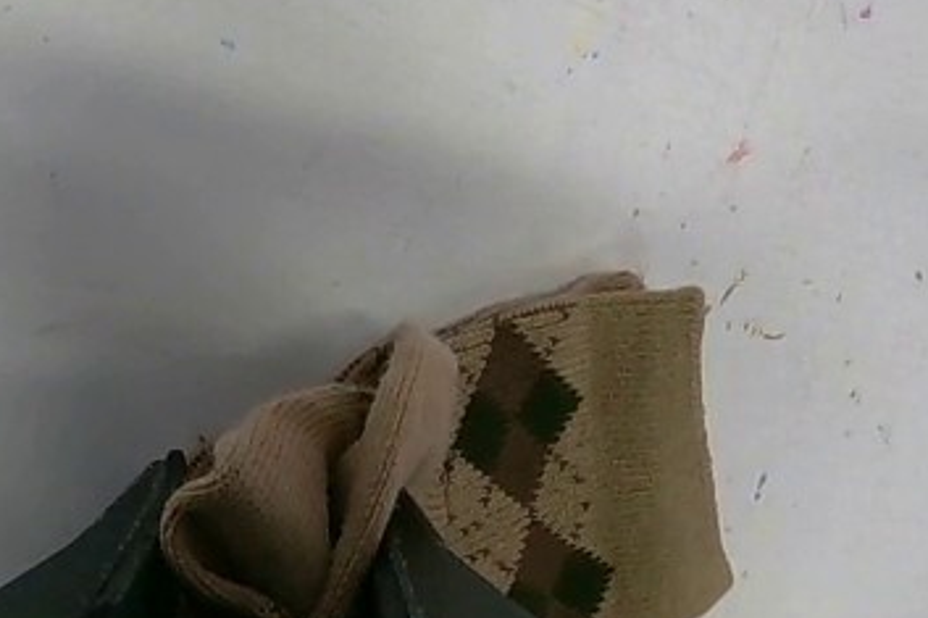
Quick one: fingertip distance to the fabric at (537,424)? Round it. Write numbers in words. six centimetres
